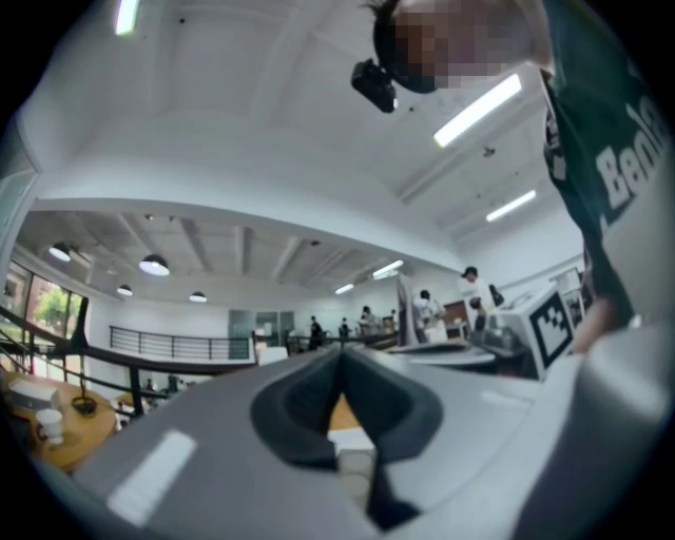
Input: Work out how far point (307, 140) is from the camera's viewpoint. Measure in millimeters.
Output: Looks like 2023 millimeters.
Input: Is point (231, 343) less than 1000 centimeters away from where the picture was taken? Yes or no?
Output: Yes
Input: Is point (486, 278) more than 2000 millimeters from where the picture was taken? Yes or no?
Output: Yes
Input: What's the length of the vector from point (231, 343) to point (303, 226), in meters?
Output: My estimate is 6.503 meters.
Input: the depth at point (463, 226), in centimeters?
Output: It's about 381.3 centimeters away.
